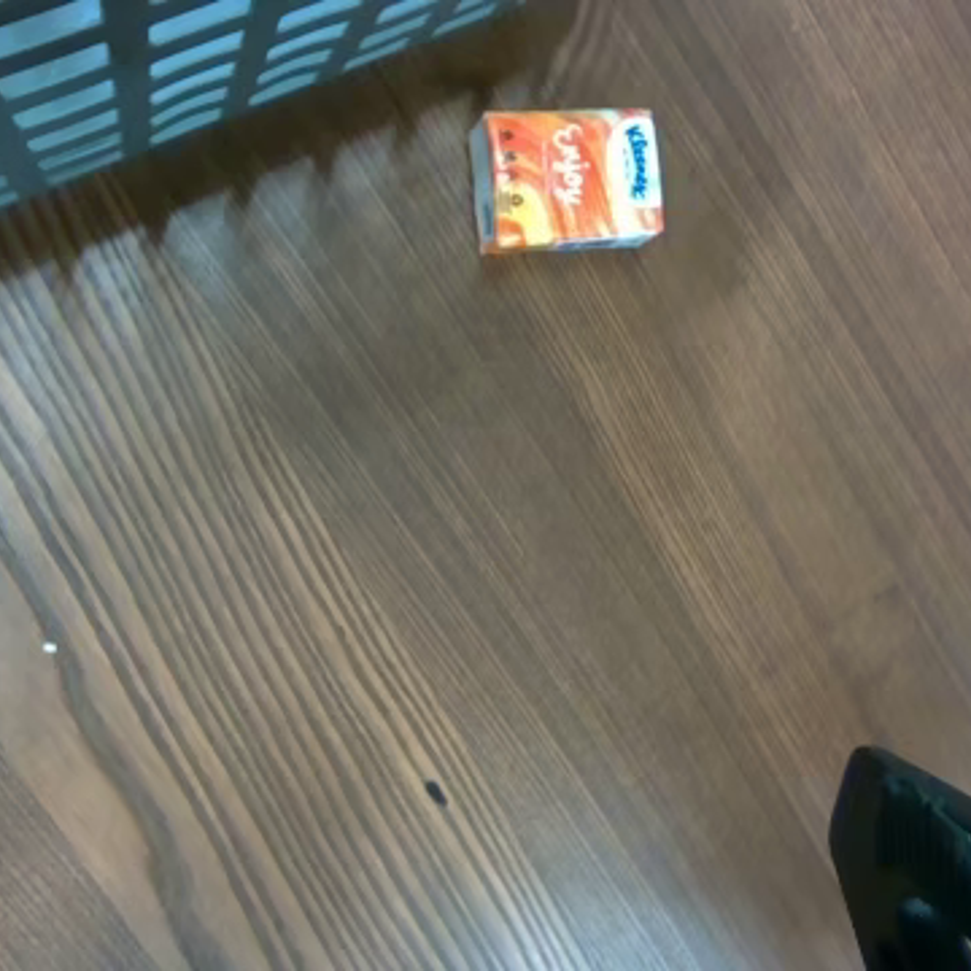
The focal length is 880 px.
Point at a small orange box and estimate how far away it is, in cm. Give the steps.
Pixel: (567, 163)
Edges: (474, 183), (660, 175)
Size in pixels = √((660 − 474)² + (183 − 175)²) = 186 px
Real size ≈ 7.7 cm
Depth = focal length × real size ÷ size in pixels = 880 × 7.7 ÷ 186 = 36.4 cm
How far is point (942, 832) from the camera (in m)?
0.08
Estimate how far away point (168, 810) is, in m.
0.34
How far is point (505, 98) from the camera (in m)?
0.37
